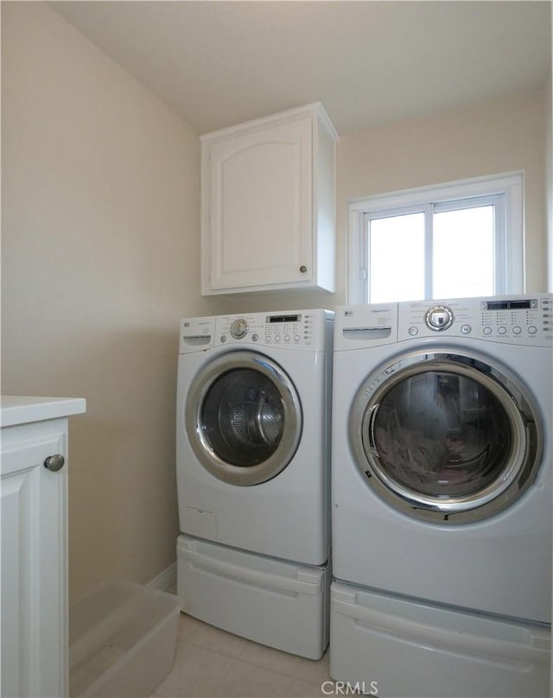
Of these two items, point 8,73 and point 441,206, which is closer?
point 8,73

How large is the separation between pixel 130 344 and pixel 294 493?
37.4 inches

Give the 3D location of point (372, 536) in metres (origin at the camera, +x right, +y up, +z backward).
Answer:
(0.32, -0.62, -1.19)

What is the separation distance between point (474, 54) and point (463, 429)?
4.97ft

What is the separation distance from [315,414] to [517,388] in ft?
2.04

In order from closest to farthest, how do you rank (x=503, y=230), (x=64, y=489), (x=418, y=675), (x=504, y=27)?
(x=64, y=489) → (x=418, y=675) → (x=504, y=27) → (x=503, y=230)

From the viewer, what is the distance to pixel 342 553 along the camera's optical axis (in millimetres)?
1235

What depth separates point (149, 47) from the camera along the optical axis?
145 centimetres

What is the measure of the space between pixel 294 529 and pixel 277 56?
1.88m

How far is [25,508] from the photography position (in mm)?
657

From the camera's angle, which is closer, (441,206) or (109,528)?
(109,528)

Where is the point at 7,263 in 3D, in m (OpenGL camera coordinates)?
(-0.86, 0.27, -1.14)

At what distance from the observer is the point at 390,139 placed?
1.96 metres

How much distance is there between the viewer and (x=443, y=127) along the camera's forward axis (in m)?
1.84

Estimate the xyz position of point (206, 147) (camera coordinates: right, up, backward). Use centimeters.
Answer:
(-41, 116, -206)

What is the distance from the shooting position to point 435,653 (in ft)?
3.62

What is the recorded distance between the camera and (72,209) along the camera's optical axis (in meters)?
1.35

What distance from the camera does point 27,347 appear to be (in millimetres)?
1189

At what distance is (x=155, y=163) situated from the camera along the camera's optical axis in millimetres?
1747

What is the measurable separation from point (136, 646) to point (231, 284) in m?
1.56

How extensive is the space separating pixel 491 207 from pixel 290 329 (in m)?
1.35

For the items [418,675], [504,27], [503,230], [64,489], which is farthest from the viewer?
[503,230]

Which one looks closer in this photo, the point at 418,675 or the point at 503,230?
the point at 418,675
